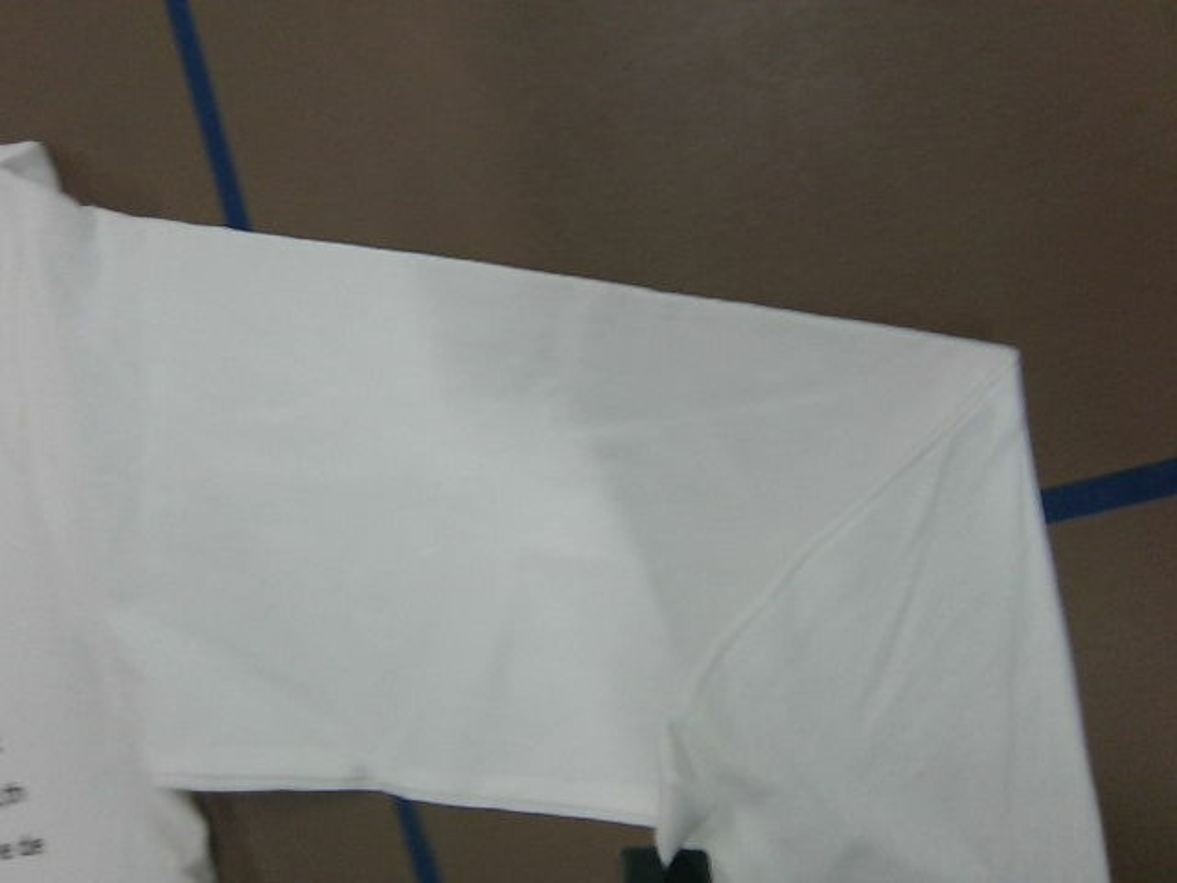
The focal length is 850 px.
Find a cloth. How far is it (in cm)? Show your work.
Location: (455, 532)
Endpoints: (85, 479), (1067, 649)
Span in the image = √((1067 − 85)² + (649 − 479)²) = 997 px
True span ≈ 34.6 cm
Distance from the camera = focal length × true span ÷ span in the image = 850 × 34.6 ÷ 997 = 29.5 cm
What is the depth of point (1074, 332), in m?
0.236
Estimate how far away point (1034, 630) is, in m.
0.240
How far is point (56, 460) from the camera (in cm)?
33.3
